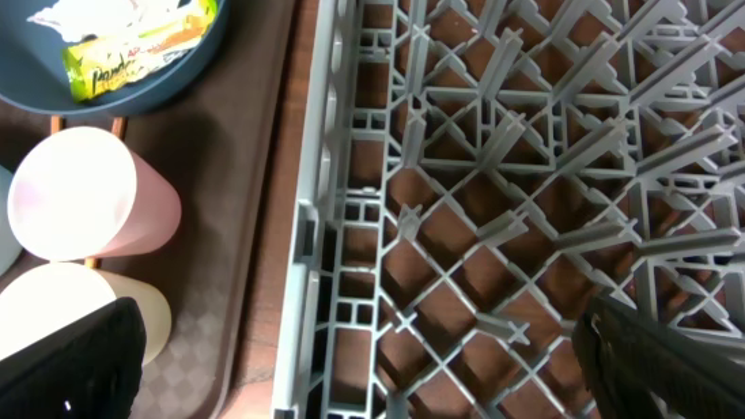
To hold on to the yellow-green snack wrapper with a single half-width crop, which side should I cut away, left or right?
right
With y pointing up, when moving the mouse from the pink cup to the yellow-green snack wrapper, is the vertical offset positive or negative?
positive
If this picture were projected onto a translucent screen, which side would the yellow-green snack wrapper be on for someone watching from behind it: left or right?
right
